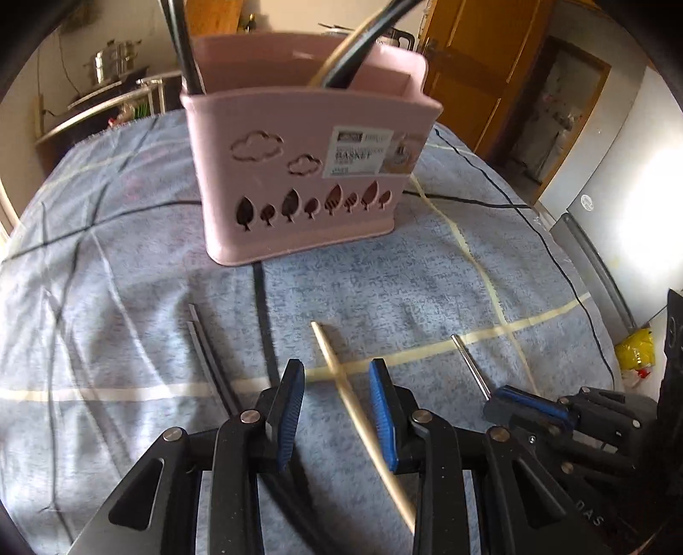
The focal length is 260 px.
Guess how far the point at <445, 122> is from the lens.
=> About 117.4 cm.
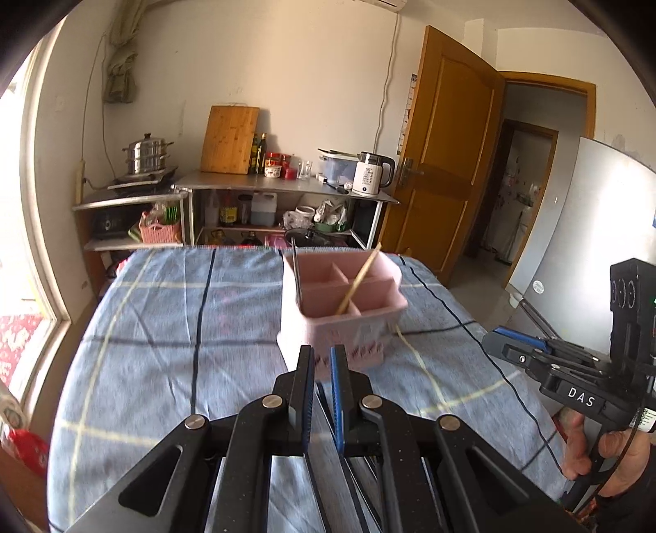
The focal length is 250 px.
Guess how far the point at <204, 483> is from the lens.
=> About 4.8 cm.
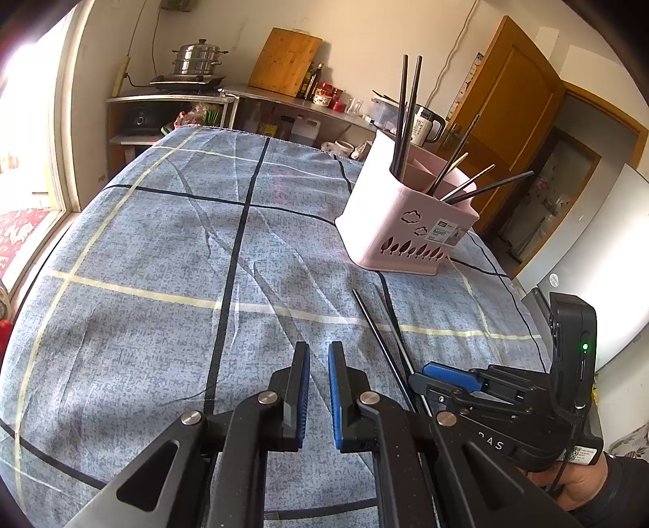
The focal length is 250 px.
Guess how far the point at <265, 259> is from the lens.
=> About 23.8 cm.
